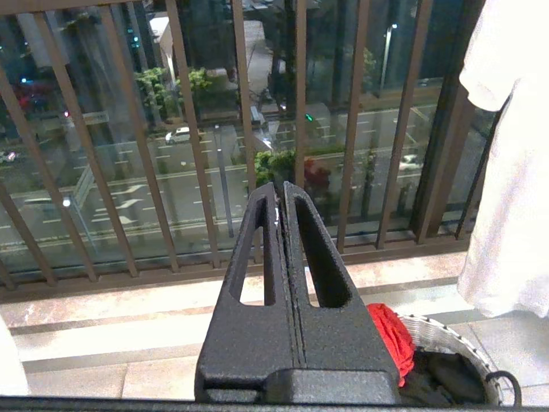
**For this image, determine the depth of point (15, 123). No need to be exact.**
0.89 meters.

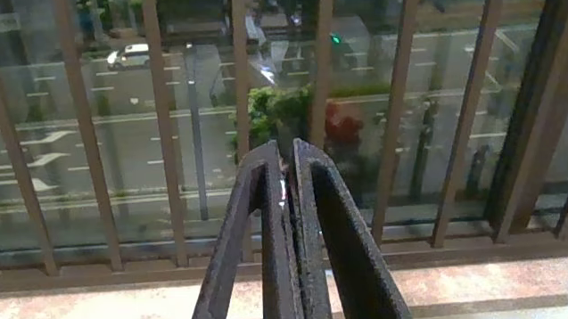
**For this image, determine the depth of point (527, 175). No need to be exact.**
1.16 meters.

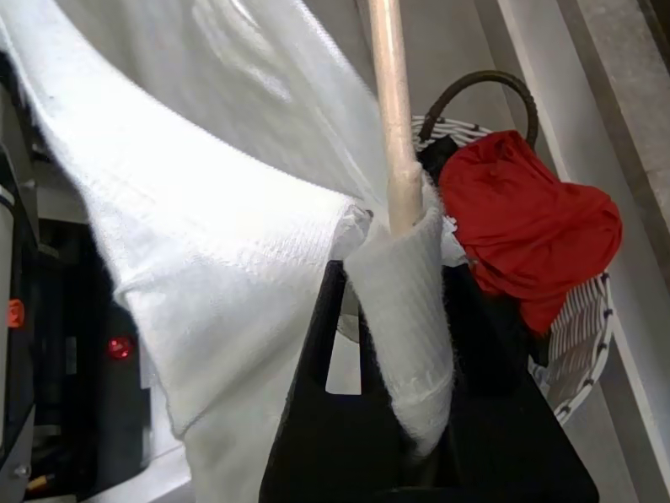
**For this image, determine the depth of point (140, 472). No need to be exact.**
0.58 meters.

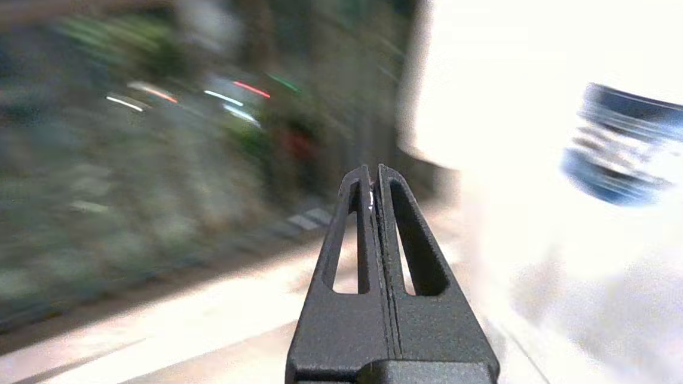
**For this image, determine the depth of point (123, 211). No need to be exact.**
1.01 meters.

